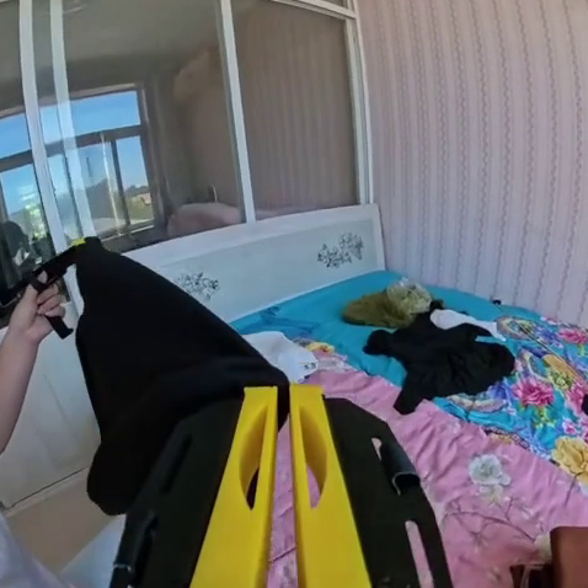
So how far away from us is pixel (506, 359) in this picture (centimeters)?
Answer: 116
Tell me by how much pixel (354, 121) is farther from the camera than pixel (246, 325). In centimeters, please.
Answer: 40
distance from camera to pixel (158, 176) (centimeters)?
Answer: 153
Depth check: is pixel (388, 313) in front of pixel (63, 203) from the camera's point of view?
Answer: No.
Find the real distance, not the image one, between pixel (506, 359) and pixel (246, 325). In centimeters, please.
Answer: 114
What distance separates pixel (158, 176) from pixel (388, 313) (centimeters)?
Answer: 123
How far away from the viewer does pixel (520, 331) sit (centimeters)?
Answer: 140
